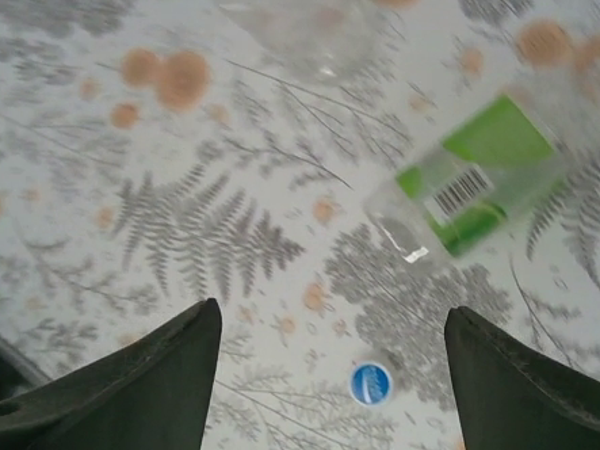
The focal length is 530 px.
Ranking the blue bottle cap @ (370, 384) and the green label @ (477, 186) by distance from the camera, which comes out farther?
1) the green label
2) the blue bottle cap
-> 2) the blue bottle cap
